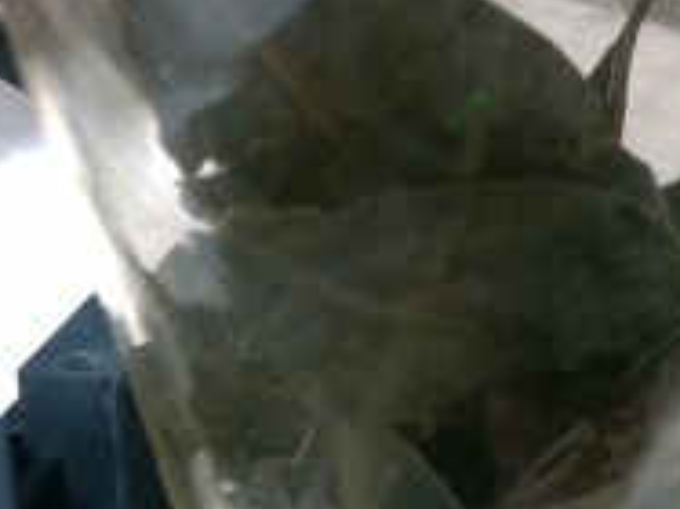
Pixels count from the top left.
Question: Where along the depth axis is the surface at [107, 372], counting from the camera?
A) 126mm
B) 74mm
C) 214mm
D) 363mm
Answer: B) 74mm

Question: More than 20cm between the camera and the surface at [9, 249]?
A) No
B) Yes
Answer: B) Yes

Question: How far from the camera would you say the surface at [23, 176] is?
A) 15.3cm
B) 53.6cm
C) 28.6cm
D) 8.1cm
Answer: C) 28.6cm

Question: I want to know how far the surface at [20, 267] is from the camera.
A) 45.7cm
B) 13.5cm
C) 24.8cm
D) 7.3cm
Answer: C) 24.8cm

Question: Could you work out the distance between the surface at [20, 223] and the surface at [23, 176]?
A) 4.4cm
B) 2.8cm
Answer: B) 2.8cm

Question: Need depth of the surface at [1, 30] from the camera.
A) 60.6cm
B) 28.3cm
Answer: B) 28.3cm

